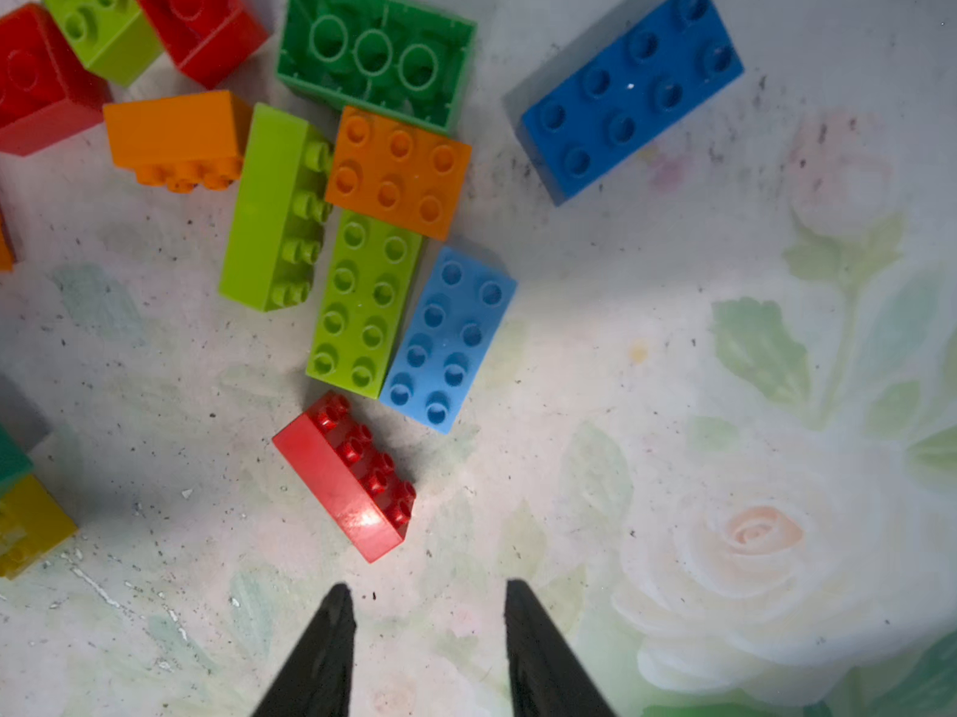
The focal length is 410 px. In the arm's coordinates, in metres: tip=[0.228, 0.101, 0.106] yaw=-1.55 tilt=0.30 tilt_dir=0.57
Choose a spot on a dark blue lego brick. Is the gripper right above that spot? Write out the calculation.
Dark blue lego brick: pixel (671, 62)
Going straight down, the gripper lands at: (455, 435)
Offset right in the picture: about 0.068 m
Offset up in the picture: about 0.132 m
Picture right, in the arm's axes = (cos(yaw), sin(yaw)) = (cos(-1.55), sin(-1.55)) = (0.021, -1.000)
Picture up, in the arm's axes = (-sin(yaw), cos(yaw)) = (1.000, 0.021)
Move = offset right * picture right + offset up * picture up = 0.068 * (0.021, -1.000) + 0.132 * (1.000, 0.021) = (0.133, -0.065) m
Goal = tip + move = (0.228, 0.101) + (0.133, -0.065) = (0.361, 0.036) m
Length of the move = sqrt(0.133^2 + (-0.065)^2) = 0.148 m
Lined up (within 0.02 m)? 0.148 >= 0.02, so no
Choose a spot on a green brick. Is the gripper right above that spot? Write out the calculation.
Green brick: pixel (375, 53)
Going straight down, the gripper lands at: (455, 435)
Offset right in the picture: about -0.030 m
Offset up in the picture: about 0.138 m
Picture right, in the arm's axes = (cos(yaw), sin(yaw)) = (cos(-1.55), sin(-1.55)) = (0.021, -1.000)
Picture up, in the arm's axes = (-sin(yaw), cos(yaw)) = (1.000, 0.021)
Move = offset right * picture right + offset up * picture up = -0.030 * (0.021, -1.000) + 0.138 * (1.000, 0.021) = (0.137, 0.033) m
Goal = tip + move = (0.228, 0.101) + (0.137, 0.033) = (0.365, 0.134) m
Length of the move = sqrt(0.137^2 + 0.033^2) = 0.141 m
Lined up (within 0.02 m)? 0.141 >= 0.02, so no
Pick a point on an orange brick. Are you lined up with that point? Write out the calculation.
Orange brick: pixel (399, 169)
Going straight down, the gripper lands at: (455, 435)
Offset right in the picture: about -0.021 m
Offset up in the picture: about 0.102 m
Picture right, in the arm's axes = (cos(yaw), sin(yaw)) = (cos(-1.55), sin(-1.55)) = (0.021, -1.000)
Picture up, in the arm's axes = (-sin(yaw), cos(yaw)) = (1.000, 0.021)
Move = offset right * picture right + offset up * picture up = -0.021 * (0.021, -1.000) + 0.102 * (1.000, 0.021) = (0.102, 0.023) m
Goal = tip + move = (0.228, 0.101) + (0.102, 0.023) = (0.330, 0.124) m
Length of the move = sqrt(0.102^2 + 0.023^2) = 0.105 m
Lined up (within 0.02 m)? 0.105 >= 0.02, so no
